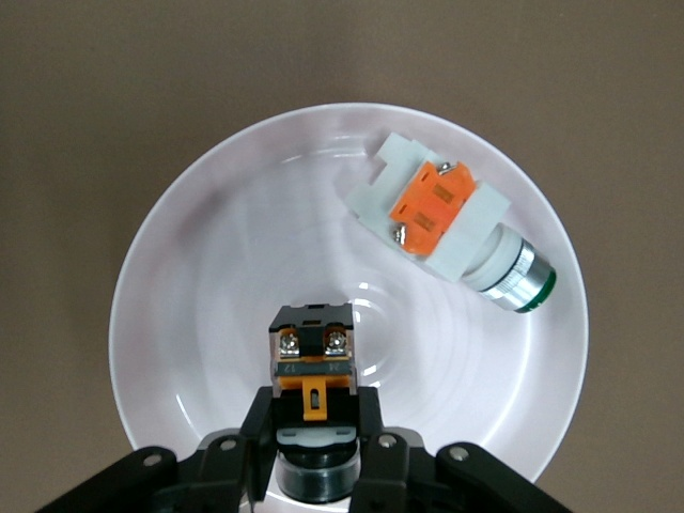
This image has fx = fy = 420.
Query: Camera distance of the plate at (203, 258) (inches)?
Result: Around 6.3 inches.
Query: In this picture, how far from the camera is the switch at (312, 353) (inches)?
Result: Around 5.5 inches.
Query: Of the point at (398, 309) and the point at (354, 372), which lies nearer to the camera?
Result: The point at (354, 372).
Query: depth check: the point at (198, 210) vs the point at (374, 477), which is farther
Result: The point at (198, 210).
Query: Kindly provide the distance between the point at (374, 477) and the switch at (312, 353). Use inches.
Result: Around 2.0 inches.
